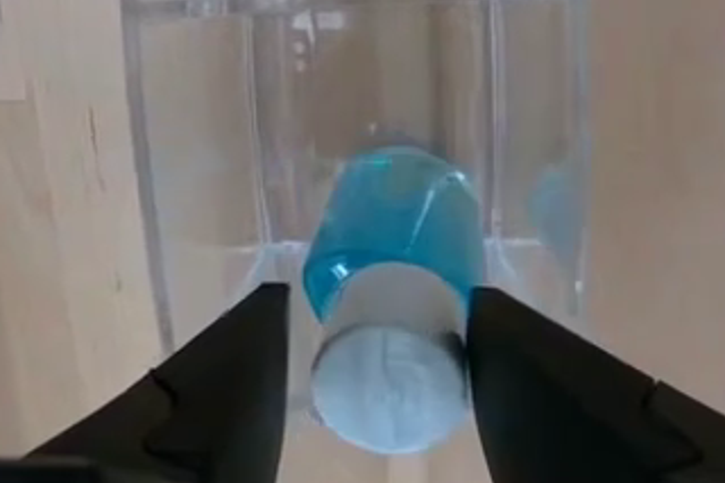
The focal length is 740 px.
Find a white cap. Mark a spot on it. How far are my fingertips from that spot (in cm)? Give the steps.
Where the fingertips would meet: at (376, 317), depth ≈ 11.0 cm
White cap: at (388, 373), depth ≈ 9.6 cm
Forward = object depth − fingertip depth = 9.6 − 11.0 = -1.4 cm
Right of the fingertips ≈ 0.0 cm
Down from the fingertips ≈ 0.5 cm
Straight-line distance = √(forward² + right² + down²) = √((-1.4)² + 0.0² + 0.5²) = 1.5 cm
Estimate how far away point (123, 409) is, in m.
0.067
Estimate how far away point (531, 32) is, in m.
0.180
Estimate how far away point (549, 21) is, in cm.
17.8
